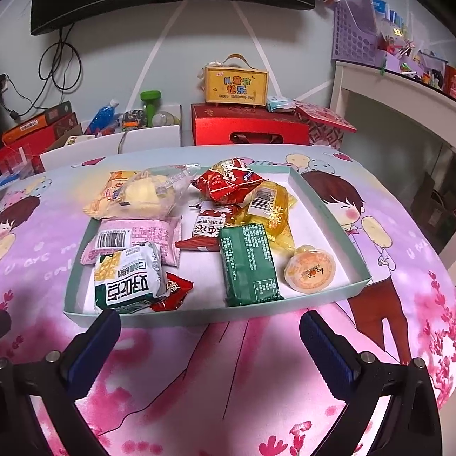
In real life, the green pack is about 6.9 cm long.
Measured in 3D, the distance from the green pack at (248, 266) to the tray at (169, 317) is 7.7 cm.
Side to side, the width of the green pack is about 4.4 cm.
